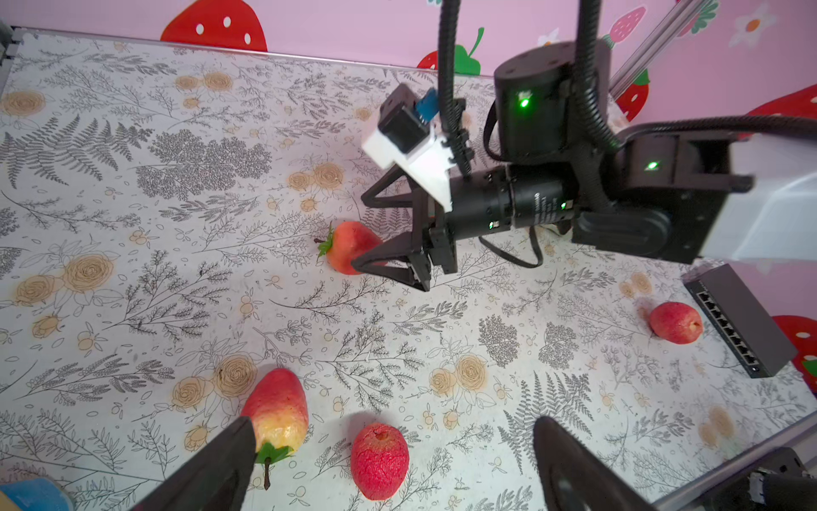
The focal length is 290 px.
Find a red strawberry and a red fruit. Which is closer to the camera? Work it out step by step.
Red strawberry: pixel (219, 24), depth ≈ 44.7 cm
Red fruit: pixel (378, 462), depth ≈ 24.3 cm
Depths: 24.3 < 44.7
Closer: red fruit
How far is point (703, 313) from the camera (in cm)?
48.3
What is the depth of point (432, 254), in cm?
25.1
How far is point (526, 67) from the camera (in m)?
0.18
